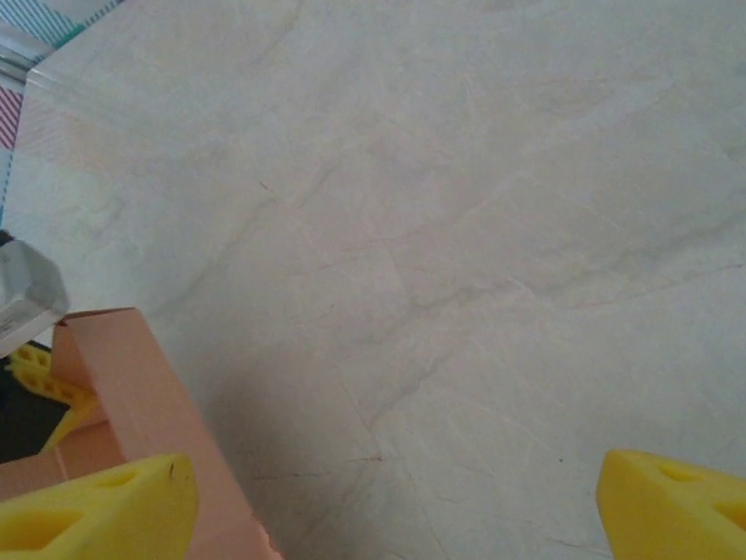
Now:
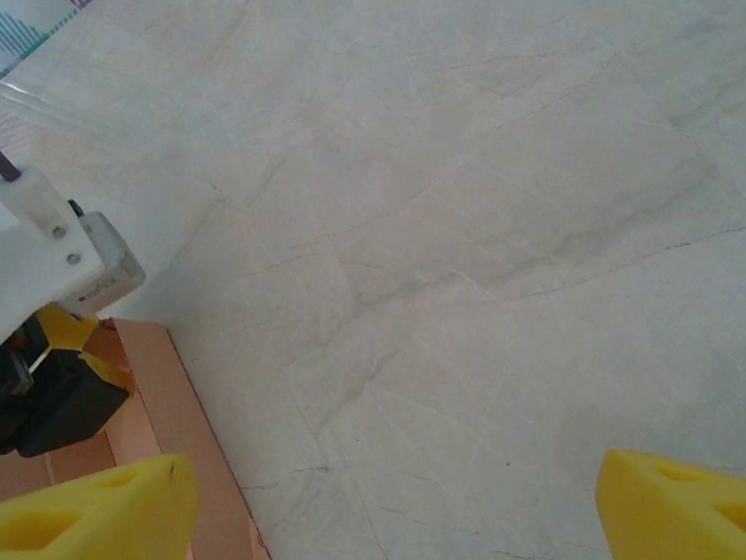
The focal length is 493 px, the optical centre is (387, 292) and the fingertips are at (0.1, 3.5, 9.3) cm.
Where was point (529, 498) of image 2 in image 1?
[581, 491]
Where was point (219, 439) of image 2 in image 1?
[270, 428]
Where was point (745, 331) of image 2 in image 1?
out of view
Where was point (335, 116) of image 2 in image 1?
[391, 126]
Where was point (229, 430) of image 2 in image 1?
[280, 420]
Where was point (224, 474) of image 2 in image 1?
[274, 462]
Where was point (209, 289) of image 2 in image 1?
[259, 285]
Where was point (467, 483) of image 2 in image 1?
[521, 476]
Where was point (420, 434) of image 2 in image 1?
[474, 430]
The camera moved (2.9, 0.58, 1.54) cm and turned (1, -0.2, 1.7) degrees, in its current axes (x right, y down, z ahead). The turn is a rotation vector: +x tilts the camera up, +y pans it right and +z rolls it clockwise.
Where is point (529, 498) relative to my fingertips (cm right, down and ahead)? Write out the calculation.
In image 1: (581, 491)
Lens distortion: small
Without the rotation = (581, 491) rotated by (-1, 0.2, -1.7) degrees = (590, 495)
Parallax in x = 590 - 529 = 61 px
Pixels from centre = 590 - 387 = 203 px
Depth = (focal length · move right - pixels from centre · move ahead) / parallax = (493 · 2.9 - 203 · 1.54) / 61 = (1429.7 - 312.62) / 61 = 1117.08 / 61 = 18.3 cm
Right of the camera = (x - centre x) · depth / focal length = (529 - 387) · 18.3 / 493 = 5.3 cm
Down from the camera = (y - centre y) · depth / focal length = (498 - 292) · 18.3 / 493 = 7.6 cm
Offset = (right, down, depth) - fingertips = (5.3, 7.6, 18.3) - (0.1, 3.5, 9.3) = (5.2, 4.1, 9.0) cm
Between the fingers? no
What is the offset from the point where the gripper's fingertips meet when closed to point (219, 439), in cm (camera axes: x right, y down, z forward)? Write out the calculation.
In image 1: (270, 428)
Lens distortion: small
Without the rotation = (270, 428) rotated by (-1, 0.2, -1.7) degrees = (275, 441)
Parallax in x = 275 - 219 = 56 px
Pixels from centre = 275 - 387 = -112 px
Depth = (focal length · move right - pixels from centre · move ahead) / parallax = (493 · 2.9 - (-112) · 1.54) / 56 = (1429.7 - (-172.48)) / 56 = 1602.18 / 56 = 28.6 cm
Right of the camera ≈ -9.9 cm
Down from the camera ≈ 8.6 cm
Offset = (right, down, depth) - fingertips = (-9.9, 8.6, 28.6) - (0.1, 3.5, 9.3) = (-10.0, 5.1, 19.3) cm
Between the fingers? no
